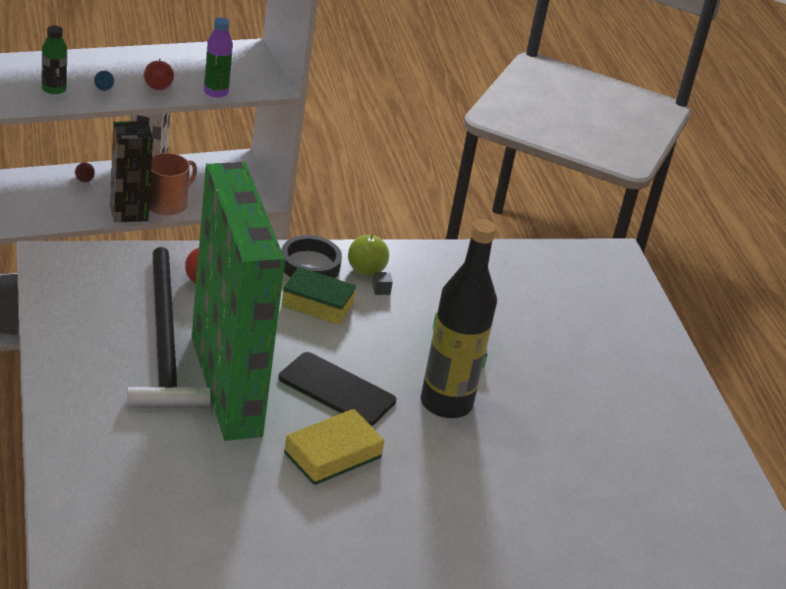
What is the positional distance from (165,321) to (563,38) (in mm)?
2934

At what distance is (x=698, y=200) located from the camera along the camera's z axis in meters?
4.24

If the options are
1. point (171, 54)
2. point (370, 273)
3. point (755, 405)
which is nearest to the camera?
point (370, 273)

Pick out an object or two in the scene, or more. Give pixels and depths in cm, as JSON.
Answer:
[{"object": "box", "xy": [236, 299], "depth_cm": 195.1}]

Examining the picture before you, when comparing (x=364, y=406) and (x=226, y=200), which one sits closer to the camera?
(x=226, y=200)

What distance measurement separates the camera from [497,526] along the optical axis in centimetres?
202.4

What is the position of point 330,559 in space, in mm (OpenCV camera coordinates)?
(-77, 327, 1938)

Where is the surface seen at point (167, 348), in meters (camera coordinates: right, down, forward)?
(-0.313, 0.076, 2.175)

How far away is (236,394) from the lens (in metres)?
2.03

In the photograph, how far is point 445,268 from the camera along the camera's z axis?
2.47m

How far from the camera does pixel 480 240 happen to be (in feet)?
6.65

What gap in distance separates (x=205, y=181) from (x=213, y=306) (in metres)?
0.17

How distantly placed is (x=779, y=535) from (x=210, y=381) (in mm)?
791

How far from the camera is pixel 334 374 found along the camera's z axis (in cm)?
220.9

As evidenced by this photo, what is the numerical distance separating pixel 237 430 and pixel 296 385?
13.7 cm

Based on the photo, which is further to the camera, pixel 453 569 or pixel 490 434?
pixel 490 434

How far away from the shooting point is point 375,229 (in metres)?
3.92

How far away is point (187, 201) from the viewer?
10.988 ft
